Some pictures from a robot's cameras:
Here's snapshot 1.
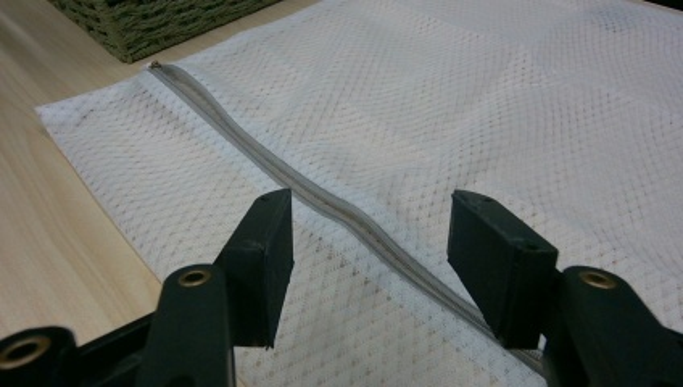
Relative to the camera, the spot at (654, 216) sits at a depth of 19.5cm.
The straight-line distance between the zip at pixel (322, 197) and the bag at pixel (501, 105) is 15.3cm.
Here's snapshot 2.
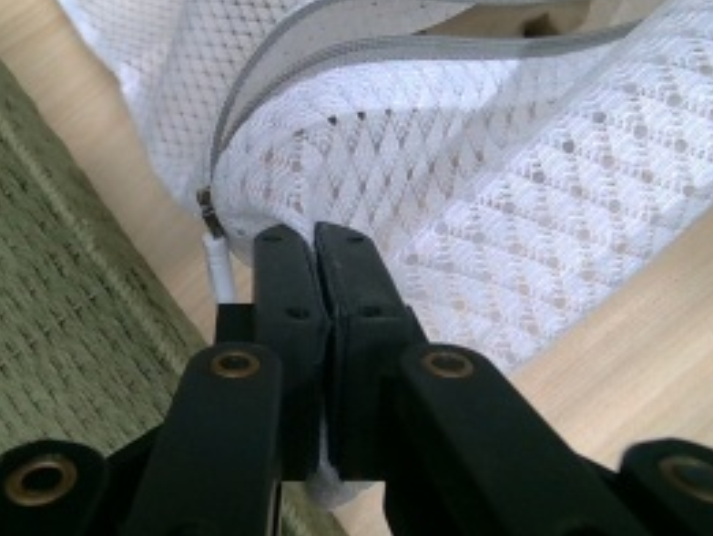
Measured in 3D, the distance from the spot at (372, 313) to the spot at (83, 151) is 28.8cm.
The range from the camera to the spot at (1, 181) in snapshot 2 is 30.8cm.
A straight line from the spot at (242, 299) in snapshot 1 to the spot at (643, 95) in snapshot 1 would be 33.2cm long.
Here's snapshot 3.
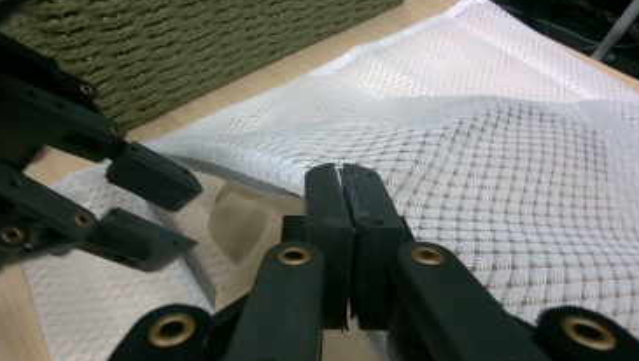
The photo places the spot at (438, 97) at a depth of 33.1cm.
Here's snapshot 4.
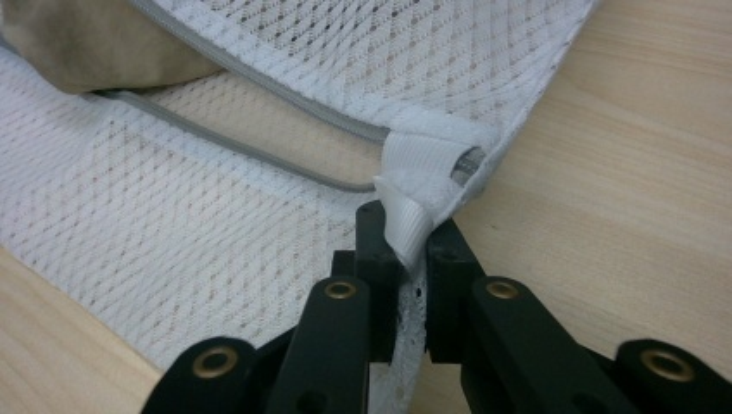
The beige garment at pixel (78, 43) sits 16.5cm from the camera.
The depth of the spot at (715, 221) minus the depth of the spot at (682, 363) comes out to 6.7cm.
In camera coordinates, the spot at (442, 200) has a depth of 9.7cm.
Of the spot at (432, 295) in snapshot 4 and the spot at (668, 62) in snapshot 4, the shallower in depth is the spot at (432, 295) in snapshot 4.
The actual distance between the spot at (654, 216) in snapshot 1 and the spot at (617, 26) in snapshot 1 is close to 24.2cm.
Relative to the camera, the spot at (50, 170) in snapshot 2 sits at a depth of 21.3cm.
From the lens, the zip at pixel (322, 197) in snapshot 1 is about 19.3cm away.
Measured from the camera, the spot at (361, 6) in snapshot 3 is 38.4cm away.
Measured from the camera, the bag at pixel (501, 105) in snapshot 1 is 25.1cm away.
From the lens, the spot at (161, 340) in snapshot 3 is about 5.5cm away.
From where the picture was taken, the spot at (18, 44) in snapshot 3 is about 14.0cm away.
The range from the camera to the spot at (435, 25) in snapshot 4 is 15.8cm.
